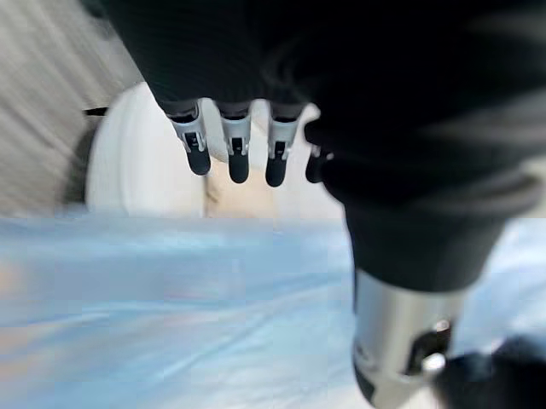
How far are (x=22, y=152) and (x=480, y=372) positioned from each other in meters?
1.025

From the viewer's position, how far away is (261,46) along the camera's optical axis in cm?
6.5

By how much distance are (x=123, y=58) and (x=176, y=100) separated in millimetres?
1561

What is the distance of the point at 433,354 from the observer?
10.6cm

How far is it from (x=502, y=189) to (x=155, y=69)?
0.107 metres

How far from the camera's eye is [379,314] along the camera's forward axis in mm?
99

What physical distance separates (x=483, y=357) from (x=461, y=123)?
186 millimetres

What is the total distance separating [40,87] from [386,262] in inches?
45.24

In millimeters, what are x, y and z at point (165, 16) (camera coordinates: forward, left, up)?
(72, 30, 55)

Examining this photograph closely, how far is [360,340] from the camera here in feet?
0.393

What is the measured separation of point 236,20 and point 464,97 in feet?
0.176

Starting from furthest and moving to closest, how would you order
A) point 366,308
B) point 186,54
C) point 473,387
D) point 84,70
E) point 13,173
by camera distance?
point 84,70 > point 13,173 > point 473,387 > point 366,308 > point 186,54

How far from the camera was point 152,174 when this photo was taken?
0.668 m

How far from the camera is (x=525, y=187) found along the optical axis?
58mm

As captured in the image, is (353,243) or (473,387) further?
(473,387)

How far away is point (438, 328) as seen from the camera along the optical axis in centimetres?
9.6

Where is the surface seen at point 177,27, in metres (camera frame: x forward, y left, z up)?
(0.073, 0.027, 0.052)

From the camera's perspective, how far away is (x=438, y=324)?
95 millimetres

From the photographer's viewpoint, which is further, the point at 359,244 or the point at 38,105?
the point at 38,105

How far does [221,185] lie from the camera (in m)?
0.928

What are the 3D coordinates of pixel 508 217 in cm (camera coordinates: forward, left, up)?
(6.3, -5.3, 0.1)

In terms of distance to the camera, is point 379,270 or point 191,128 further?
point 191,128

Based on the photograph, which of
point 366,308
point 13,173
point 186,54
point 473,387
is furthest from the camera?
point 13,173
